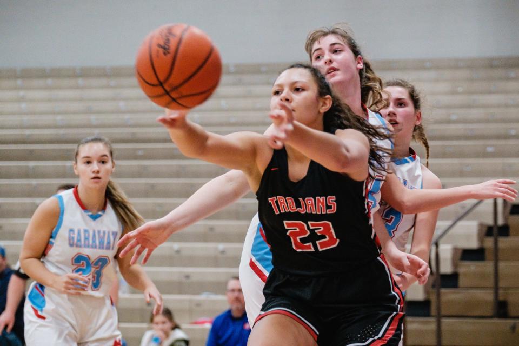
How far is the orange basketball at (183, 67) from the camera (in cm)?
431.6
